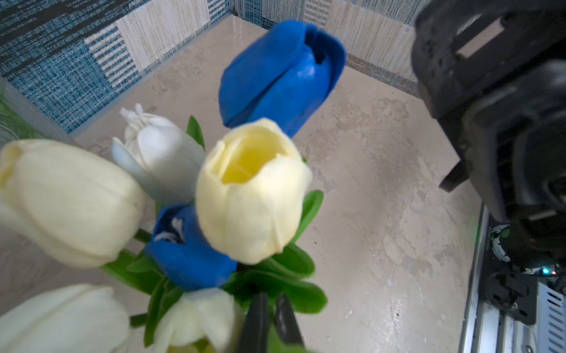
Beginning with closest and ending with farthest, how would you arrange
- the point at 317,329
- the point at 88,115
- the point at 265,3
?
the point at 317,329 < the point at 88,115 < the point at 265,3

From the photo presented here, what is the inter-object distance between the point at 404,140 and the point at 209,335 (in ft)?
1.757

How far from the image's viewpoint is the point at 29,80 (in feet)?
1.254

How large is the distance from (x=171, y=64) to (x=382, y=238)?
0.573 metres

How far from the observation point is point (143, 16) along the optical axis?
50.2 centimetres

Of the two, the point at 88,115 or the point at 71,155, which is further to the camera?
the point at 88,115

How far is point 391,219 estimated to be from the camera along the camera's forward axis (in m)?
0.433

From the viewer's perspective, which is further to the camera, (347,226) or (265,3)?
(265,3)

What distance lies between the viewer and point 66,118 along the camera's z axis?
1.505 ft

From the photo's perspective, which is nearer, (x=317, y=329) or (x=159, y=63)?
(x=317, y=329)

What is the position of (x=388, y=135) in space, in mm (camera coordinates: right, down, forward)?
(220, -83, 524)

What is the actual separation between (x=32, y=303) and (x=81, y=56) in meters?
0.537

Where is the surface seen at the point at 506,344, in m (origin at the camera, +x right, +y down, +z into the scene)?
(0.310, 0.218, 0.364)

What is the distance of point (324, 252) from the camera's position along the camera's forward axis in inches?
15.58

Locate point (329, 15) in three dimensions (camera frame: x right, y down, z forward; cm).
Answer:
(11.7, -38.3, 61.3)

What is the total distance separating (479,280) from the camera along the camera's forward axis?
401mm

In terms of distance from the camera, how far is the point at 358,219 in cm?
42.8

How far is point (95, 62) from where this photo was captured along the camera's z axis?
0.460 meters

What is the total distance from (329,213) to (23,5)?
561mm

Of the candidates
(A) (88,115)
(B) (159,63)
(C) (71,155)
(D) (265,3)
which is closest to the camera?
(C) (71,155)

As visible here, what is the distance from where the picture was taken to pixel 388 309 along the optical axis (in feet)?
1.205

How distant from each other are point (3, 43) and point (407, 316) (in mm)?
705

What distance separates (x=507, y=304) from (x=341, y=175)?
29.5 centimetres
